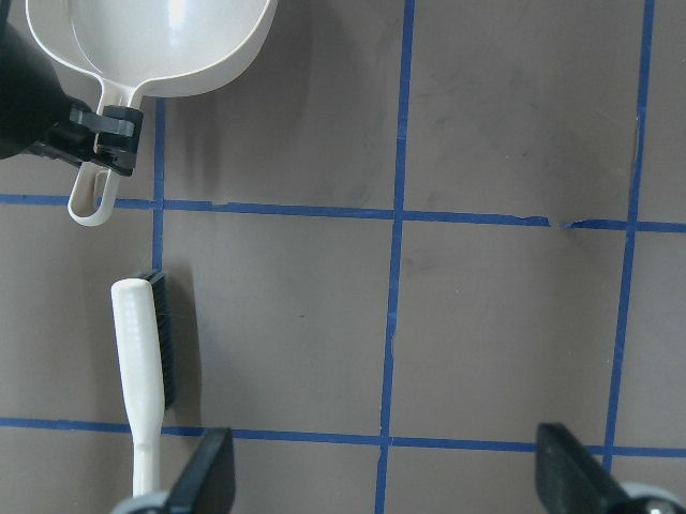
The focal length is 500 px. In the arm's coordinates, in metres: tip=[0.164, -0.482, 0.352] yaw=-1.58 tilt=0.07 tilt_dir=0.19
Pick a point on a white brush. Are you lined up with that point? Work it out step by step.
White brush: at (132, 293)
Where the gripper would land: (363, 304)
Gap right in the image ~ -0.212 m
Gap up in the image ~ 0.020 m
Image right, in the arm's axes = (cos(yaw), sin(yaw)) = (cos(-1.58), sin(-1.58)) = (-0.009, -1.000)
Image up, in the arm's axes = (-sin(yaw), cos(yaw)) = (1.000, -0.009)
Move = gap right * image right + gap up * image up = -0.212 * (-0.009, -1.000) + 0.020 * (1.000, -0.009) = (0.022, 0.212) m
Target = tip + move = (0.164, -0.482) + (0.022, 0.212) = (0.186, -0.270) m
Length of the move = sqrt(0.022**2 + 0.212**2) = 0.213 m
Lined up (within 0.02 m)? 0.213 >= 0.02, so no
